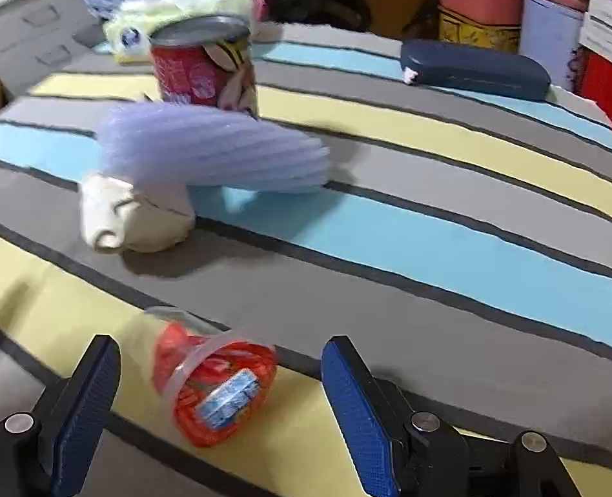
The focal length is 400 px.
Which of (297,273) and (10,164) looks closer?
(297,273)

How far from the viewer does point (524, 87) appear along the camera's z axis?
29.5 centimetres

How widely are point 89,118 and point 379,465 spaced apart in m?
0.306

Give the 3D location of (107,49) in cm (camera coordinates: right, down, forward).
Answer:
(-22.1, -23.8, 38.2)

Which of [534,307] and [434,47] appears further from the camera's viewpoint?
[434,47]

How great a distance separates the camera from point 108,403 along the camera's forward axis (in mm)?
92

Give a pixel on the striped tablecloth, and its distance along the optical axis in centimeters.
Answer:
(452, 216), 19.9 centimeters

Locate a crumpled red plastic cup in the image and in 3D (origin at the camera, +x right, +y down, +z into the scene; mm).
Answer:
(217, 385), at (-26, 43, 117)

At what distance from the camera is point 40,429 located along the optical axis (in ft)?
0.202

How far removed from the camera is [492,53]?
30.4 centimetres

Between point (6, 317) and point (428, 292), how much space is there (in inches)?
7.61

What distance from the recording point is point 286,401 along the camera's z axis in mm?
133

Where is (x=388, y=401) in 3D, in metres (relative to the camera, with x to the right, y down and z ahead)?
(0.021, 0.035, 0.087)

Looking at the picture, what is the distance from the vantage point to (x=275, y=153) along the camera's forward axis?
16.6cm

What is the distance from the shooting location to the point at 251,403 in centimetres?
12.3

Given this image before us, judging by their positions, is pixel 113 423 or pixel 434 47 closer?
pixel 113 423

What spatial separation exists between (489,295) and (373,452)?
0.114 m

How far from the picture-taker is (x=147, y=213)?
146 mm

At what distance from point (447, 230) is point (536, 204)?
0.072 metres
